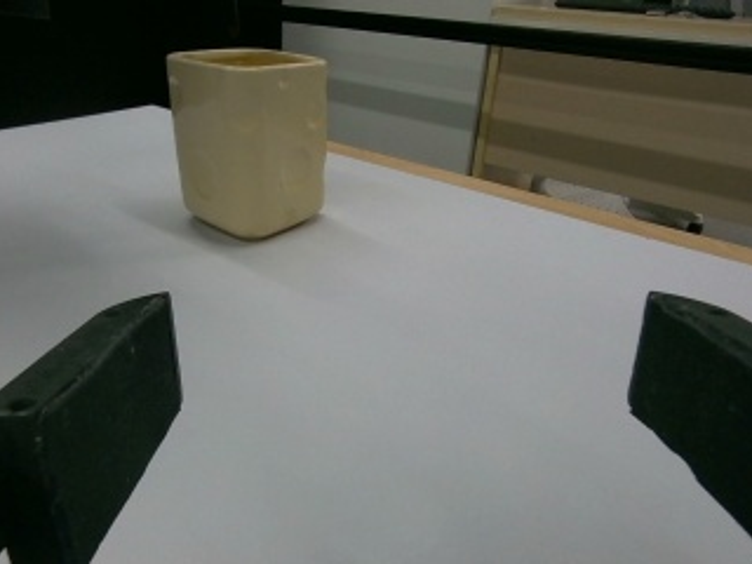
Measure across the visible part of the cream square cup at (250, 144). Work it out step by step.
Physical span ≈ 9.6 cm
Edge pixels: (177, 144), (325, 144)
Apparent span = 325 - 177 = 148 px
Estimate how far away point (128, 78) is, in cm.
103.4
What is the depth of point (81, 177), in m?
0.431
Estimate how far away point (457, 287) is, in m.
0.302
